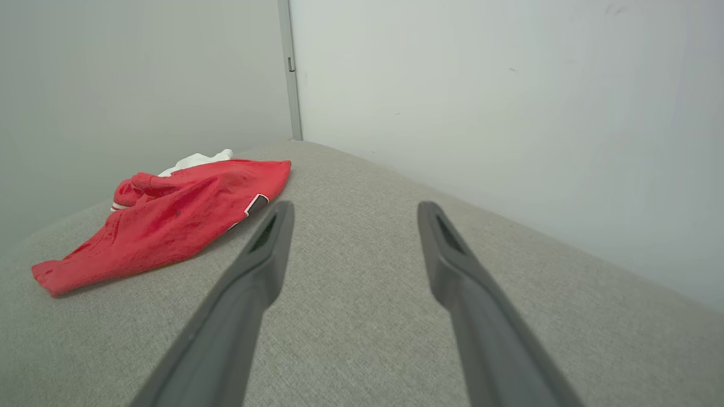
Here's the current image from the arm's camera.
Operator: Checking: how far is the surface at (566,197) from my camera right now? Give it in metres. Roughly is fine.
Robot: 0.50 m.
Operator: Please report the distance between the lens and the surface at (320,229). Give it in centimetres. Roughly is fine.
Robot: 37 cm.
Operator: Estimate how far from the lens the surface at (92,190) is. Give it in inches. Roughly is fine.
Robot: 24 in.
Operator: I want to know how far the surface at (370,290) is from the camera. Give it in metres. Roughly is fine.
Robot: 0.29 m.
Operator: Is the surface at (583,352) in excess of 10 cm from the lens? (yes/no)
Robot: Yes.
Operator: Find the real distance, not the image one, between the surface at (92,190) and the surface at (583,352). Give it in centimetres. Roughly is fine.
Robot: 80 cm.
